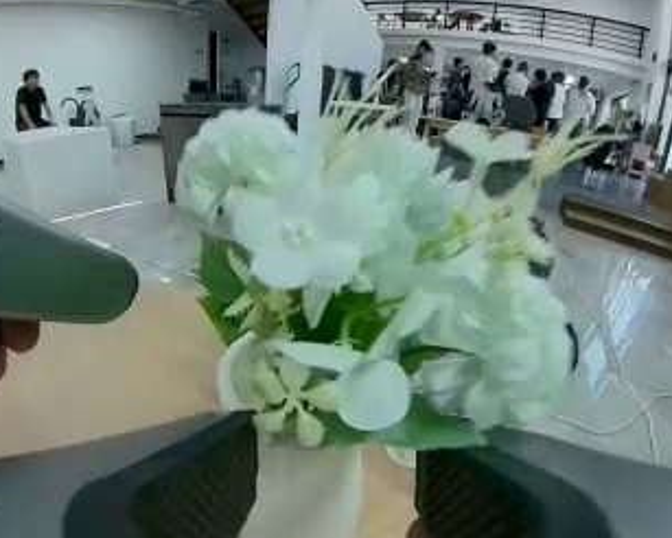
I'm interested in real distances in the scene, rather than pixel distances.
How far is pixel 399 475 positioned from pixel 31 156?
9.860 ft

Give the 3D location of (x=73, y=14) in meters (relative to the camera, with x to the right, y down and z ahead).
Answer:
(-4.190, -4.025, 3.563)

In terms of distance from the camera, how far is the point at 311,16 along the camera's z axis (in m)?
3.763

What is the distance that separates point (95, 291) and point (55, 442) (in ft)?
1.194

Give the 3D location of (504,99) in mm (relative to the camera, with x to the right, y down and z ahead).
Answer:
(1683, -1674, 2856)

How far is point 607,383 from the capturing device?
3.392ft

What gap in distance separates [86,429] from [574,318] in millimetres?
1815

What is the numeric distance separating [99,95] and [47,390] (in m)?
6.397

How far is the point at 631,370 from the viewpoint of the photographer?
1.084 metres

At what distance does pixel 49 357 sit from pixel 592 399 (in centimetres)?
150.1

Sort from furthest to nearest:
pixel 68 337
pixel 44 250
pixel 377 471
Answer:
pixel 68 337, pixel 377 471, pixel 44 250

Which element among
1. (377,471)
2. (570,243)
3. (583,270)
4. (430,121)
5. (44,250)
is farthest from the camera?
(430,121)

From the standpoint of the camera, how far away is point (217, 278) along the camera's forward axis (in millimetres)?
301

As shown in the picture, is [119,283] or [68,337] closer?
[119,283]

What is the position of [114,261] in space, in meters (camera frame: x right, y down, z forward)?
(-0.081, -0.002, 0.109)

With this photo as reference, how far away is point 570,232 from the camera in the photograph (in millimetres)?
2514

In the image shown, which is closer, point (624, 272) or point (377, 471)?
point (377, 471)

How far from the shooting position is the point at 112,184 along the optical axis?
2530 mm

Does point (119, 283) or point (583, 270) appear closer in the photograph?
point (119, 283)

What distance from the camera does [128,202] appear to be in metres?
2.365

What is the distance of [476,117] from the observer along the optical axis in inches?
113.18

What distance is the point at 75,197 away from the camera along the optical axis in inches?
89.03

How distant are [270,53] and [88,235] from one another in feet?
13.011
